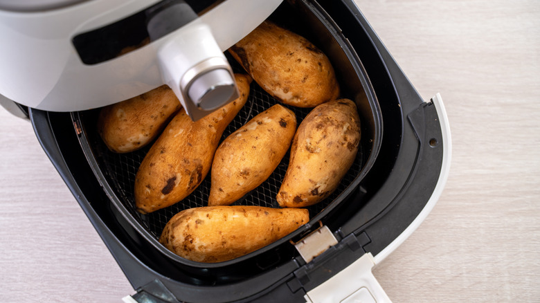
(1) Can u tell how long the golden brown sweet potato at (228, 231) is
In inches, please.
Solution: approx. 4.5 in
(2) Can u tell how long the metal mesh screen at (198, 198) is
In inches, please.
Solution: approx. 8.8 in
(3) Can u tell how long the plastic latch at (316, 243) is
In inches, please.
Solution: approx. 1.0 in
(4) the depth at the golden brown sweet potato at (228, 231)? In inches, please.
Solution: approx. 18.1 in
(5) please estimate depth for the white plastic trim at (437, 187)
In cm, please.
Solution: approx. 44.9 cm
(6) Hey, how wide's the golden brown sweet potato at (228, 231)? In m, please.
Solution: approx. 0.040 m
